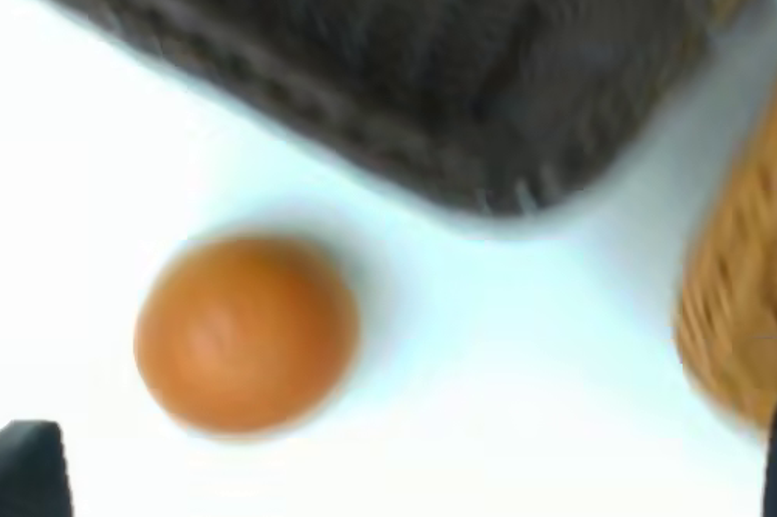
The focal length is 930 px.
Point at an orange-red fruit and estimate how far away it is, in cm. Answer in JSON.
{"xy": [246, 338], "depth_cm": 25.9}
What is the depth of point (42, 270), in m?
0.320
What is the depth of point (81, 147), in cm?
32.1
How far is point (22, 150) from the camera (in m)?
0.320
